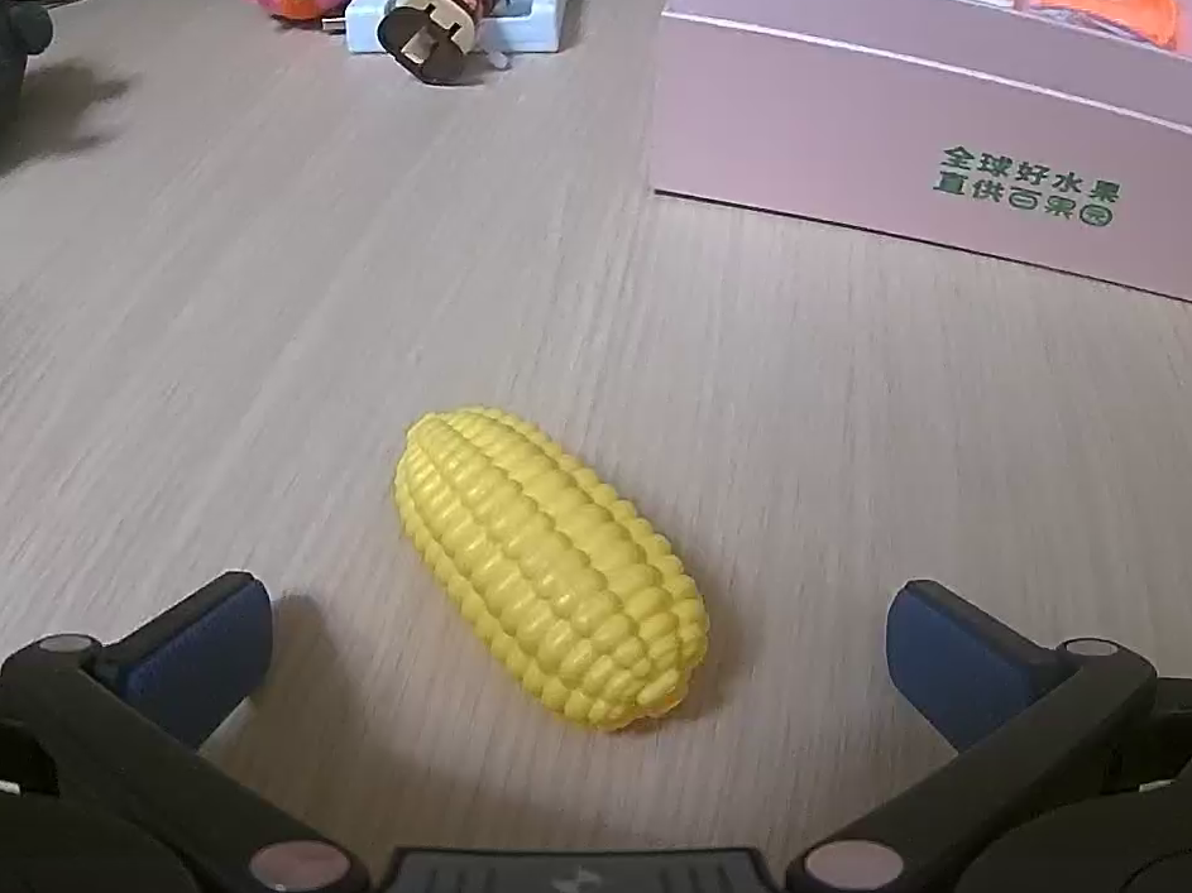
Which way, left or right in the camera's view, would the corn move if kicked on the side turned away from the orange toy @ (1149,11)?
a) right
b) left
a)
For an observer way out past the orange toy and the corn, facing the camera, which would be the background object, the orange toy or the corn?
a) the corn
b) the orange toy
a)
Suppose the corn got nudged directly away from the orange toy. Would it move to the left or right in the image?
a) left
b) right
a)
